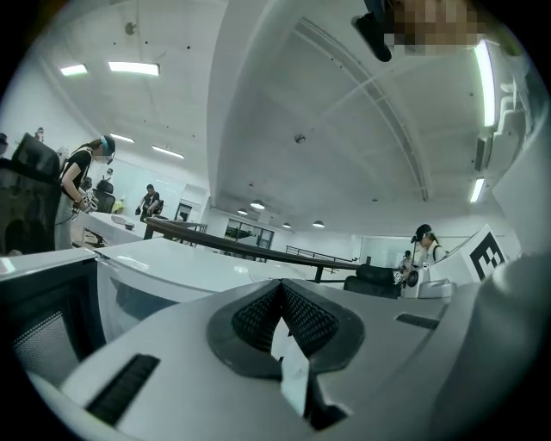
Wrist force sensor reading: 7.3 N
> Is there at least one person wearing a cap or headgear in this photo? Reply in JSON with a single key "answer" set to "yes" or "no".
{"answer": "yes"}
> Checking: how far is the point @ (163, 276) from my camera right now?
The camera is 0.13 m from the point @ (163, 276).
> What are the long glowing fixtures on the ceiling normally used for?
They are used to light up the room.
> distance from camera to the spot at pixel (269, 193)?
Roughly 4.93 m from the viewpoint.
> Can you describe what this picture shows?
A fisheye view of a bright, white-walled indoor workspace shows a pale device with a dark, V-shaped textured part in the foreground, with white surfaces, dark chairs and several people beyond it.
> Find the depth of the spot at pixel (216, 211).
About 5.73 m from the camera.
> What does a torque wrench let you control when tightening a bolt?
It lets you control how much turning force is applied to the bolt.
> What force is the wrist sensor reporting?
7.3 N
